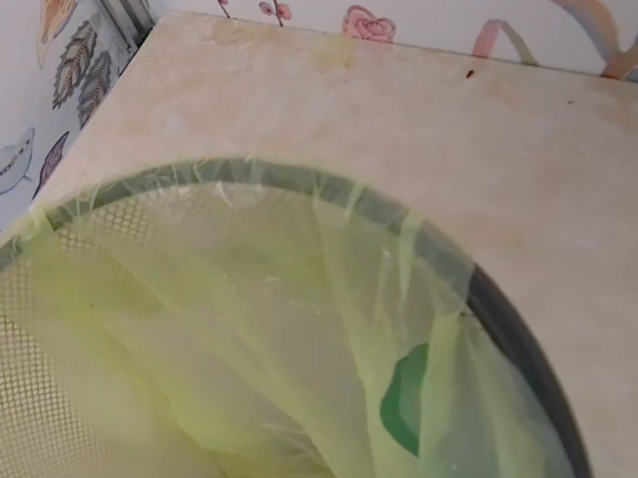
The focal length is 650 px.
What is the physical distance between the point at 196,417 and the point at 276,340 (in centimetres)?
7.1

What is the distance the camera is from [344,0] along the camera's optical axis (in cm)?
58.9

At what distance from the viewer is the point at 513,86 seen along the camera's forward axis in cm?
55.4

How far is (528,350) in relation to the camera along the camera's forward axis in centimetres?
17.8

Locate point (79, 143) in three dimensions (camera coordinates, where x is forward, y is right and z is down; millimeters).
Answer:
(665, -242, -99)

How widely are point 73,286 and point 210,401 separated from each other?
0.294 ft

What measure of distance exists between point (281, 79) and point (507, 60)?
0.548ft

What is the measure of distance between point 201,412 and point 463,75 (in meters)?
0.35

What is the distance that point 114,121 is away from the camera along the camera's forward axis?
2.192 feet

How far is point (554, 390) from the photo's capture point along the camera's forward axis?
172mm

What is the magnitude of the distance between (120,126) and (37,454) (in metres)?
0.44

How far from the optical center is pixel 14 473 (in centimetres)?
25.8

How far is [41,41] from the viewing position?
66.8 centimetres

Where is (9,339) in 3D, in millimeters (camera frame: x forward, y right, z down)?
(247, -123, 36)

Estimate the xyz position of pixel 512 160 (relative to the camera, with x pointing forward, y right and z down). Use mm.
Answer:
(525, 113, -44)

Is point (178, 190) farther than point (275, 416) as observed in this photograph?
No

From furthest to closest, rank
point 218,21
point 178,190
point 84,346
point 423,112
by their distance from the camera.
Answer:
1. point 218,21
2. point 423,112
3. point 84,346
4. point 178,190

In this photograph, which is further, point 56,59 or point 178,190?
point 56,59

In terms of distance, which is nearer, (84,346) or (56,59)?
(84,346)

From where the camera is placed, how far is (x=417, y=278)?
0.660 feet

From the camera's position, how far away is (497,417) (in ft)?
0.60

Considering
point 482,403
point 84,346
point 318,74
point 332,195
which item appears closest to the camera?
point 482,403
